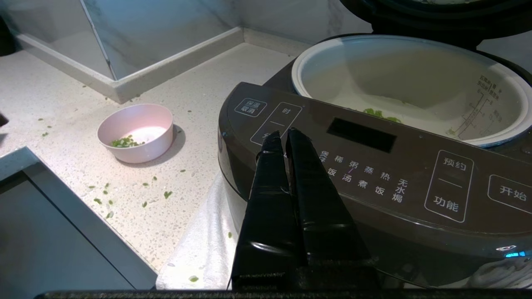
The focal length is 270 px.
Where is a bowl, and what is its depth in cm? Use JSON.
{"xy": [143, 121], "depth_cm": 48.9}
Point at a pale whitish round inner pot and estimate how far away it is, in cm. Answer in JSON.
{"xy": [437, 86], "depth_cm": 36.7}
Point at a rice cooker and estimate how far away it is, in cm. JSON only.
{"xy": [409, 105], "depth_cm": 40.5}
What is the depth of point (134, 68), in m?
0.568
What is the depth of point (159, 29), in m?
0.580
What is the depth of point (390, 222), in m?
0.134
